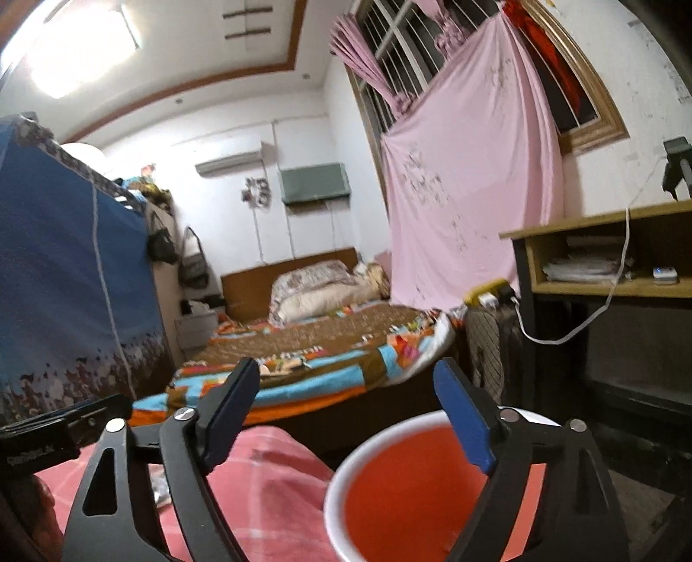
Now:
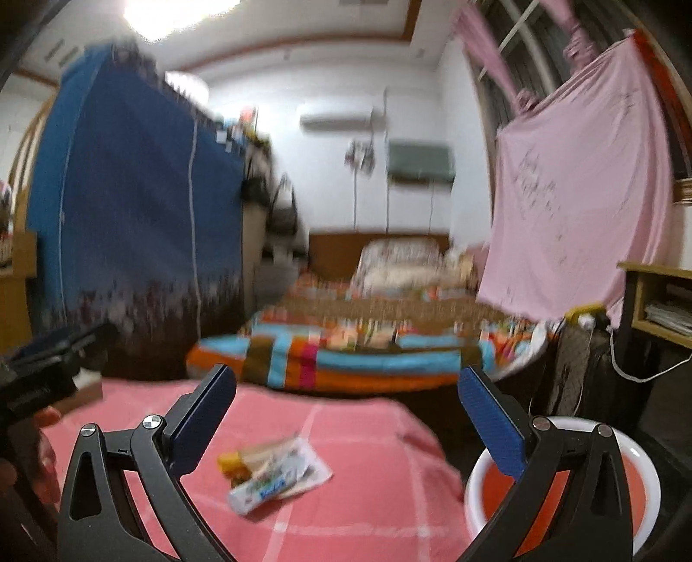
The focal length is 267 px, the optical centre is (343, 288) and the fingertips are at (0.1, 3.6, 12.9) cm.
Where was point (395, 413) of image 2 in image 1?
[266, 436]
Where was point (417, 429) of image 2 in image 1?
[284, 446]
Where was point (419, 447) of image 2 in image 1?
[275, 462]
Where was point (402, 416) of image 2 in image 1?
[274, 437]
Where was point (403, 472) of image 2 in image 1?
[244, 485]
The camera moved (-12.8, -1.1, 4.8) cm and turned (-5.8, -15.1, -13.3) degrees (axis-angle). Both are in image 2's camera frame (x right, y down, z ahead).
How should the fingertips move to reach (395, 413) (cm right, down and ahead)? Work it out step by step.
Match in image 1: (266, 436)
Lens distortion: too large to triangulate
Depth ≈ 32.0 cm
Right of the camera ≈ 6.9 cm
Down from the camera ≈ 16.4 cm
From the fingertips = (right, down, depth) - fingertips = (6.9, 16.4, 32.0) - (0.1, 3.6, 12.9) = (6.8, 12.8, 19.1) cm
Between the fingers? no
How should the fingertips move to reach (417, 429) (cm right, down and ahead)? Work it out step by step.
Match in image 1: (284, 446)
Lens distortion: too large to triangulate
Depth ≈ 29.2 cm
Right of the camera ≈ 9.3 cm
Down from the camera ≈ 17.6 cm
From the fingertips = (right, down, depth) - fingertips = (9.3, 17.6, 29.2) - (0.1, 3.6, 12.9) = (9.2, 14.0, 16.3) cm
Between the fingers? no
